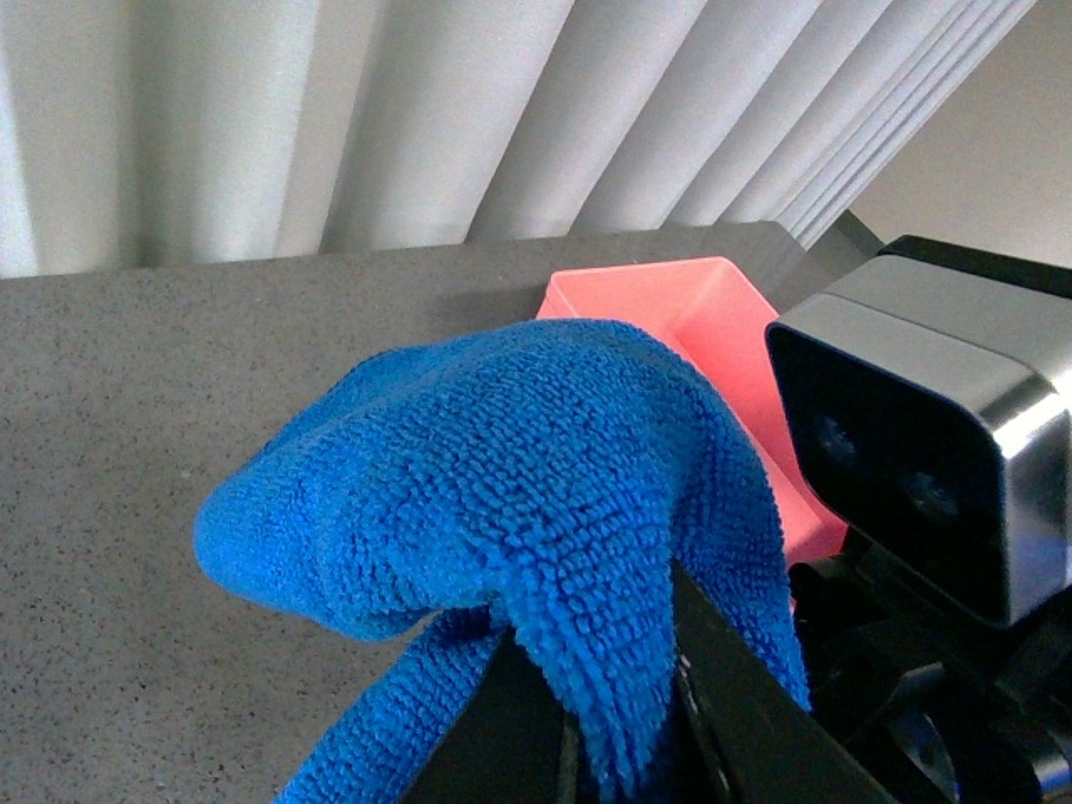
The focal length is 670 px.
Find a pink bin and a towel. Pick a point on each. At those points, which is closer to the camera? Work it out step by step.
Pink bin: pixel (672, 309), depth ≈ 69.9 cm
Towel: pixel (505, 469), depth ≈ 7.7 cm
Comparison: 7.7 < 69.9
Closer: towel
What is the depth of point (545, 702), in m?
0.064
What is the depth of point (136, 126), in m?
0.449
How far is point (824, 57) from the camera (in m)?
0.765
